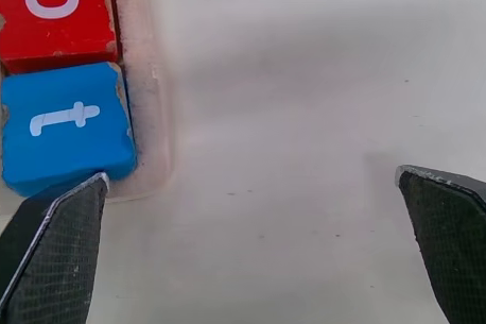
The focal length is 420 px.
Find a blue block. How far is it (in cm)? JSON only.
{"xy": [67, 132], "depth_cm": 10.6}
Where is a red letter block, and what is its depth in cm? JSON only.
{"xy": [53, 4], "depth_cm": 11.7}
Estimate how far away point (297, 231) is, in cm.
11.1
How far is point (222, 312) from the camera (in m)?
0.103
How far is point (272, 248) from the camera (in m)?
0.109
